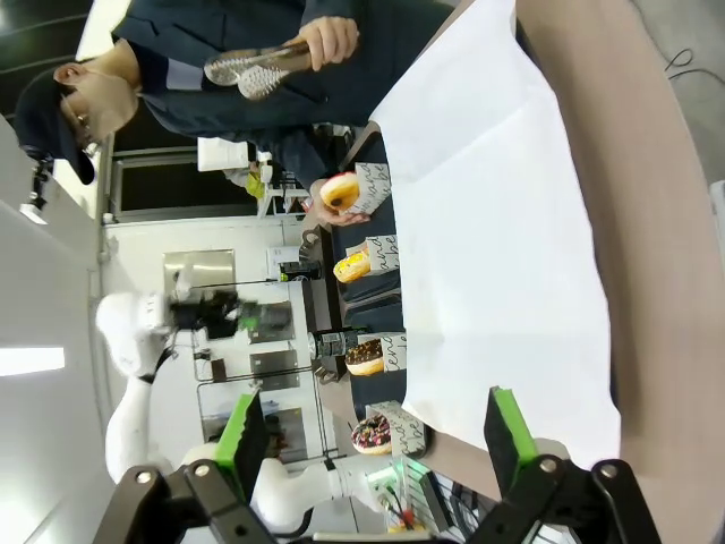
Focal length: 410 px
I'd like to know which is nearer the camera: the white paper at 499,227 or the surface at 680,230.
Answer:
surface at 680,230
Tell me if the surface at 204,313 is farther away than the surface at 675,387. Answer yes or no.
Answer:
yes
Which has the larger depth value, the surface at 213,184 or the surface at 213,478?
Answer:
surface at 213,184
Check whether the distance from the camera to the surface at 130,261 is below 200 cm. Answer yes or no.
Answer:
no
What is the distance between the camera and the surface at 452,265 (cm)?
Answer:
46
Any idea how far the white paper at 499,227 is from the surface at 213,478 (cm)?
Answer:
36
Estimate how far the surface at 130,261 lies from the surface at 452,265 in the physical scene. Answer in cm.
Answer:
407
